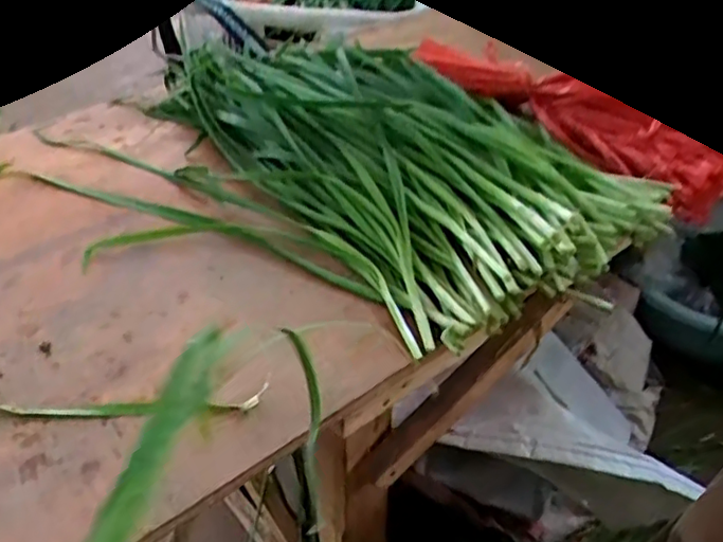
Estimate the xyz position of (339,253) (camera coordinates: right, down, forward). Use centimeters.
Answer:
(-1.6, -1.3, 49.3)

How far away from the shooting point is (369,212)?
0.49 m

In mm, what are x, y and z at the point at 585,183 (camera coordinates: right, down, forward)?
(162, -63, 488)

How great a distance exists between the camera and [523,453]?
1.741 feet

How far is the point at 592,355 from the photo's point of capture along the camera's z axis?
83.4 centimetres

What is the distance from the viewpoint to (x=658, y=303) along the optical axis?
849 mm

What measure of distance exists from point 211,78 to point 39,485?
39.6 centimetres

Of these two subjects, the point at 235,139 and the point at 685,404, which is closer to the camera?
the point at 235,139

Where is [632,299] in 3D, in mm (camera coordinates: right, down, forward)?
(336, 35, 839)

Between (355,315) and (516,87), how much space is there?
0.29 m

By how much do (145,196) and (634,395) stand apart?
618mm

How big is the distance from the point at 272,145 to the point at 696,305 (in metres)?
0.55

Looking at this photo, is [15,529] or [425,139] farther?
[425,139]

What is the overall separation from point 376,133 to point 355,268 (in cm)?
10.9

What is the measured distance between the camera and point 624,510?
58.5cm

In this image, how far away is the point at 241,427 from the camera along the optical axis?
15.76 inches

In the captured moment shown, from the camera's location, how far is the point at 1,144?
60.5 centimetres

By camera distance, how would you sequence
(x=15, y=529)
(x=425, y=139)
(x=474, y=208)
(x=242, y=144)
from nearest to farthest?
(x=15, y=529) < (x=474, y=208) < (x=425, y=139) < (x=242, y=144)

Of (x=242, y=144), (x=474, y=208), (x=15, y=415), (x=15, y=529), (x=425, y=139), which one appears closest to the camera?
(x=15, y=529)

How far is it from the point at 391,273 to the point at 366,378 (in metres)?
0.08

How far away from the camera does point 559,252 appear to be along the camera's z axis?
0.42m

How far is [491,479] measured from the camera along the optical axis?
72.1 cm

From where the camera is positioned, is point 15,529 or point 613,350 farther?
point 613,350
